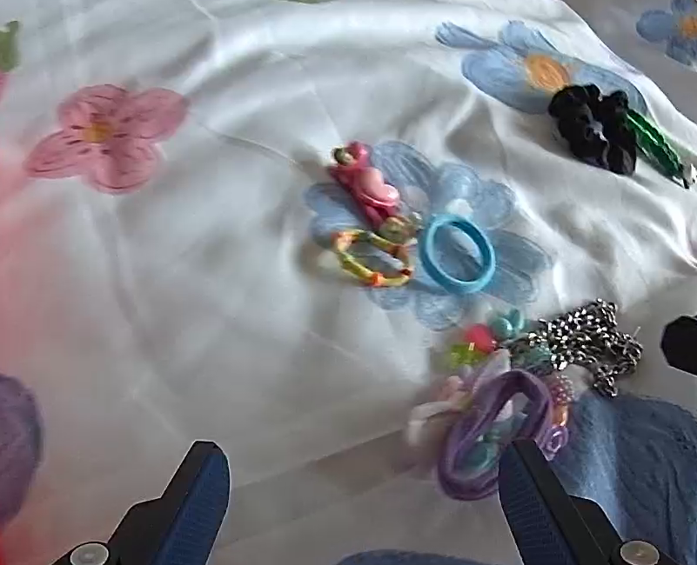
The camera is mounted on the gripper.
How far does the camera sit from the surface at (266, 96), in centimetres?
26.7 centimetres

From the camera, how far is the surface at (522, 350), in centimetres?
20.3 centimetres

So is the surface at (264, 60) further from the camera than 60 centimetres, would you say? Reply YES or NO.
NO

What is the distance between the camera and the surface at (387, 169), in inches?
10.2 inches

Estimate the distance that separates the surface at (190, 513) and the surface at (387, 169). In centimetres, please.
20.1 centimetres

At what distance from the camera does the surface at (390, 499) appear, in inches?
6.1 inches

